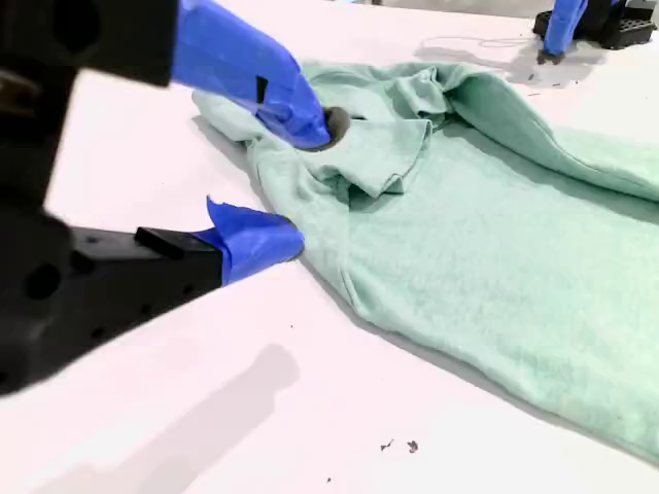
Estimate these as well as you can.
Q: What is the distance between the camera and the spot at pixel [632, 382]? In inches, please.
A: 8 in
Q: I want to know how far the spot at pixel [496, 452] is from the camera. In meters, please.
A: 0.18 m
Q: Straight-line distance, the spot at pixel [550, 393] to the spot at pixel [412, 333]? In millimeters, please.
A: 71 mm
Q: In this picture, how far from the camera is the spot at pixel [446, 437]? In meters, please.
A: 0.18 m
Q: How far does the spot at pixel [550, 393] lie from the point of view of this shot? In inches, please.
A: 8 in
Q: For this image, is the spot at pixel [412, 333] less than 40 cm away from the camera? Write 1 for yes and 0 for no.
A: 1
